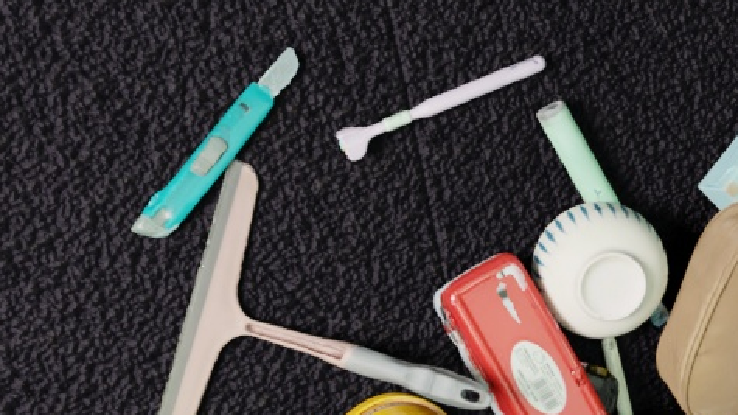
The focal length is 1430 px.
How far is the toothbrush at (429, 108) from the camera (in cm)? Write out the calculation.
Edges: (337, 145), (546, 66)
Physical size across the view ≈ 18.1 cm
Apparent size = √((546 - 337)² + (145 - 66)²) = 223 px
Distance from the camera = focal length · physical size / apparent size = 1430 · 18.1 / 223 = 116.1 cm
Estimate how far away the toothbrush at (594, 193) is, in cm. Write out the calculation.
Edges: (547, 104), (667, 316)
Physical size across the view ≈ 21.0 cm
Apparent size = √((667 - 547)² + (316 - 104)²) = 244 px
Distance from the camera = focal length · physical size / apparent size = 1430 · 21.0 / 244 = 123.1 cm
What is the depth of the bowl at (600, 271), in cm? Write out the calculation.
Edges: (600, 202), (600, 339)
Physical size across the view ≈ 11.6 cm
Apparent size = 339 - 202 = 137 px
Distance from the camera = focal length · physical size / apparent size = 1430 · 11.6 / 137 = 121.1 cm
